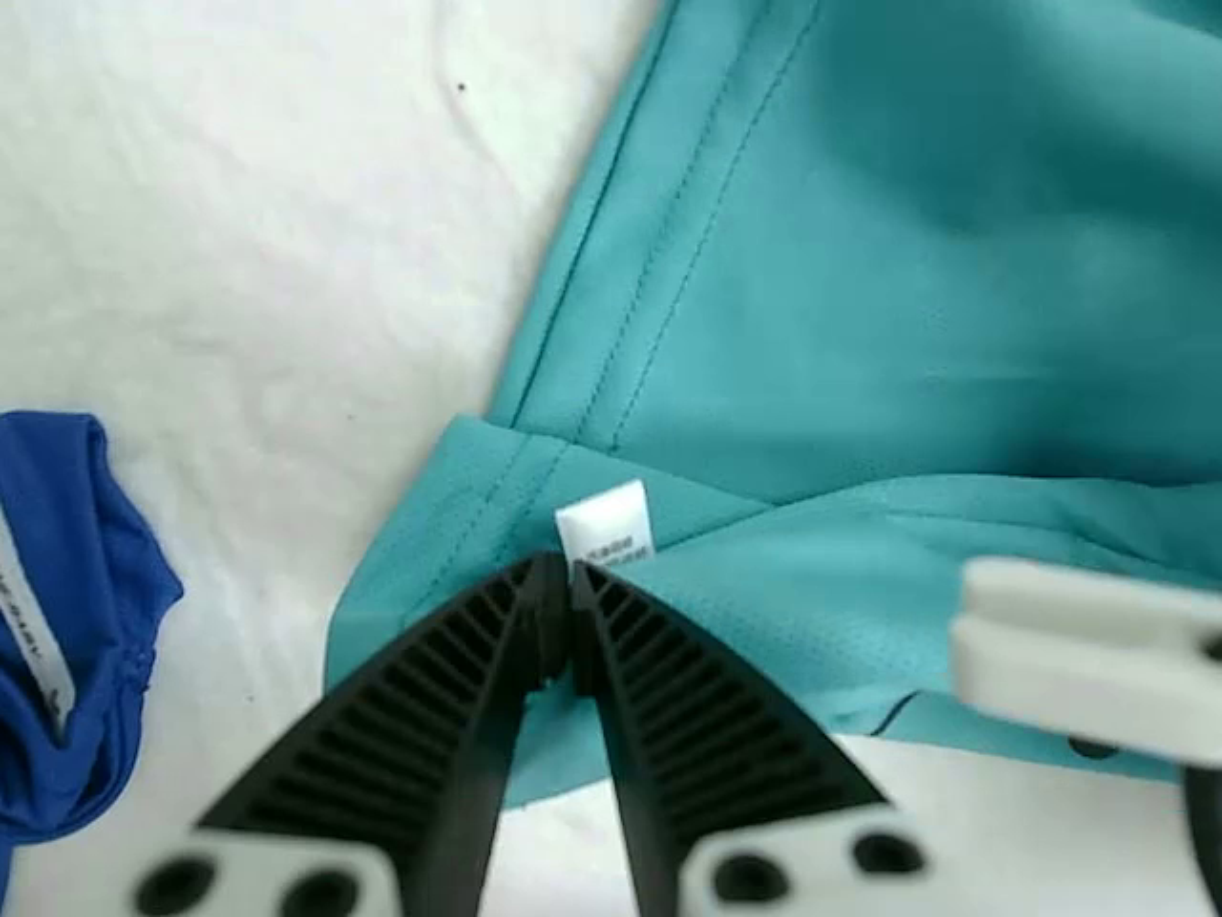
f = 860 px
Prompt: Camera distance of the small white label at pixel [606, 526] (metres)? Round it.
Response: Approx. 0.16 metres.

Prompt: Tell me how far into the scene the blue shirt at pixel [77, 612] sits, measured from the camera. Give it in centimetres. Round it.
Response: Approx. 17 centimetres.

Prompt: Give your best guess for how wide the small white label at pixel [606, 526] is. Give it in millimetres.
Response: Approx. 17 millimetres.

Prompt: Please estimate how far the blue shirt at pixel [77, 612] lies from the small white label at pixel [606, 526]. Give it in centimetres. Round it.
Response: Approx. 10 centimetres.

